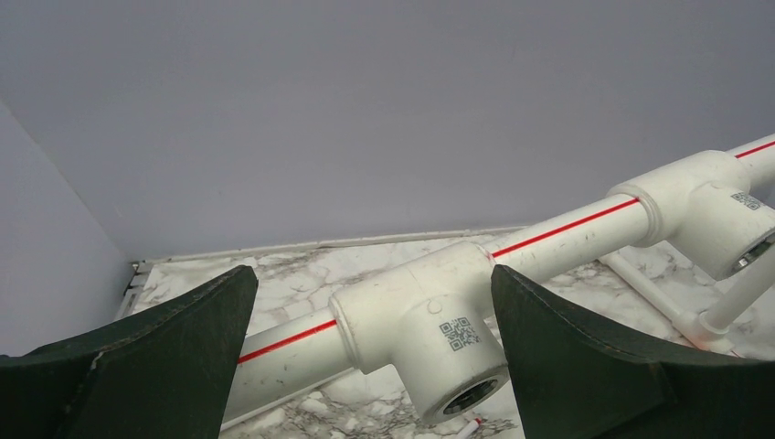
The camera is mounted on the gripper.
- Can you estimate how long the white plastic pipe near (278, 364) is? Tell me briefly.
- Looks like 1.5 inches.
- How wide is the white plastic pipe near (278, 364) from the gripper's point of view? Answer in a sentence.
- I'd say 1.0 inches.
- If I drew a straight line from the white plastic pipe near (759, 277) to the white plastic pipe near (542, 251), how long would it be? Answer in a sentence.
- I get 17.7 inches.
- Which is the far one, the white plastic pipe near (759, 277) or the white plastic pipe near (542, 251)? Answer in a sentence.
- That's the white plastic pipe near (759, 277).
